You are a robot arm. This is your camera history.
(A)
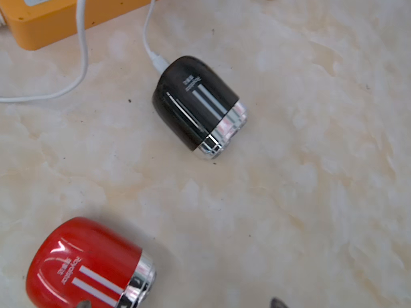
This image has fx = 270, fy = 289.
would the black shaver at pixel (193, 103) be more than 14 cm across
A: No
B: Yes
A: No
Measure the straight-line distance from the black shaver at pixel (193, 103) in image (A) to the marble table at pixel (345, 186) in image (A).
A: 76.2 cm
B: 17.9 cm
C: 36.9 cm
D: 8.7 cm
B: 17.9 cm
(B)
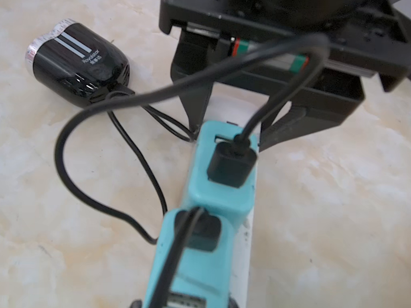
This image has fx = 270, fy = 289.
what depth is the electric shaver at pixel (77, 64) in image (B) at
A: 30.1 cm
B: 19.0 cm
B: 19.0 cm
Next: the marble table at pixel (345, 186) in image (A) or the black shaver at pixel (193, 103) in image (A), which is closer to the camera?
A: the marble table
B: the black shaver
B: the black shaver
